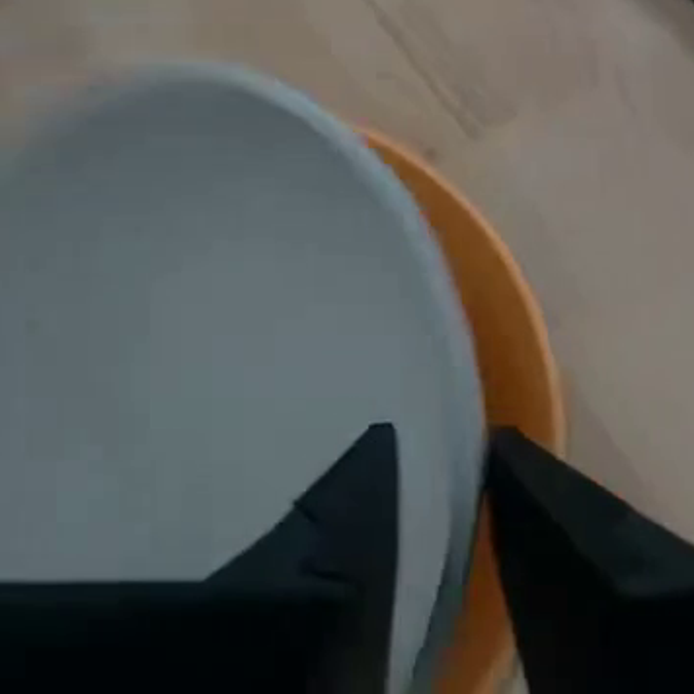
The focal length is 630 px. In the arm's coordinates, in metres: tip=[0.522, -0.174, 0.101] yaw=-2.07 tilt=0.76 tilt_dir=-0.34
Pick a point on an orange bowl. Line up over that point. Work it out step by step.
Orange bowl: at (517, 383)
Going straight down, the gripper lands at: (451, 520)
Offset right in the image ≈ 0.019 m
Offset up in the image ≈ 0.022 m
Image right, in the arm's axes = (cos(yaw), sin(yaw)) = (cos(-2.07), sin(-2.07)) = (-0.479, -0.878)
Image up, in the arm's axes = (-sin(yaw), cos(yaw)) = (0.878, -0.479)
Move = offset right × image right + offset up × image up = 0.019 × (-0.479, -0.878) + 0.022 × (0.878, -0.479) = (0.010, -0.027) m
Goal = tip + move = (0.522, -0.174) + (0.010, -0.027) = (0.532, -0.201) m
Distance to move = √(0.010² + (-0.027)²) = 0.029 m
Lined up already (within 0.02 m)? 0.029 ≥ 0.02, so no
